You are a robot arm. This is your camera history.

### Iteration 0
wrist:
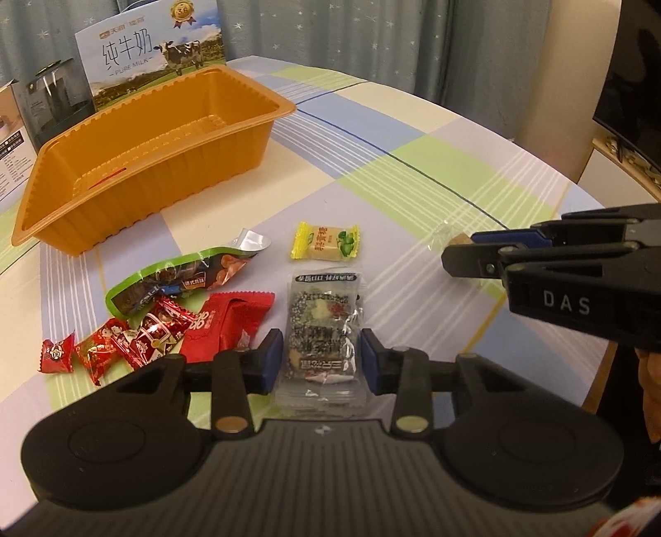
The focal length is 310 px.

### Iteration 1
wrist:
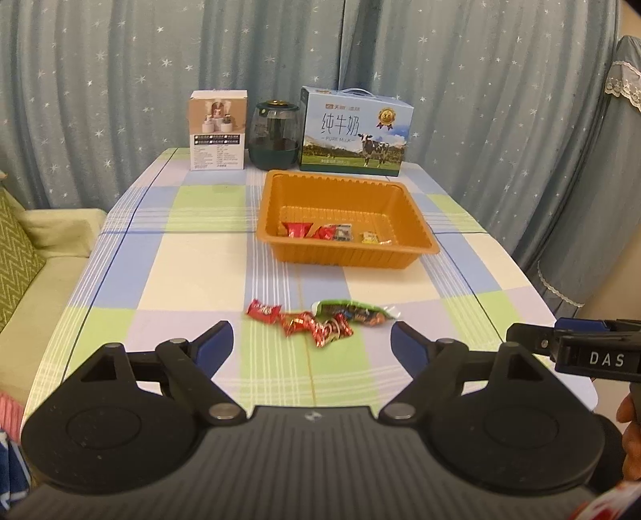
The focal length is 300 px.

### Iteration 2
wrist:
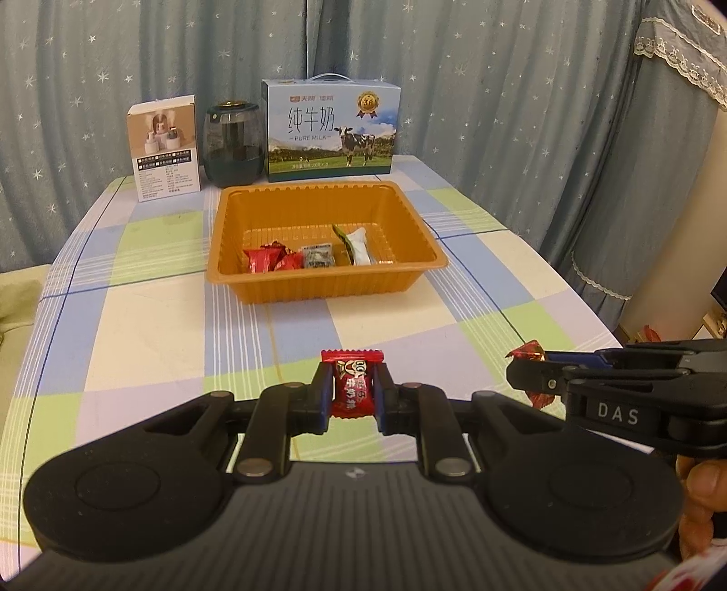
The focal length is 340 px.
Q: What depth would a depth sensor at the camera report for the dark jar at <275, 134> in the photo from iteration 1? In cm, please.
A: About 66.7 centimetres.
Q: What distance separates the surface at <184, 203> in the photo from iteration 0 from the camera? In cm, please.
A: About 26.0 centimetres.
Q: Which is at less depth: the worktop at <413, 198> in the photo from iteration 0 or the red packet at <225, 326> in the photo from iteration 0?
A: The red packet.
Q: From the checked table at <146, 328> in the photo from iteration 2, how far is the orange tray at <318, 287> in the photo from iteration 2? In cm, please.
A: About 21.6 centimetres.
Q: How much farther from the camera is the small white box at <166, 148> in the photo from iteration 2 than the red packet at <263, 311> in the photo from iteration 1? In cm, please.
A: 17.2 centimetres.
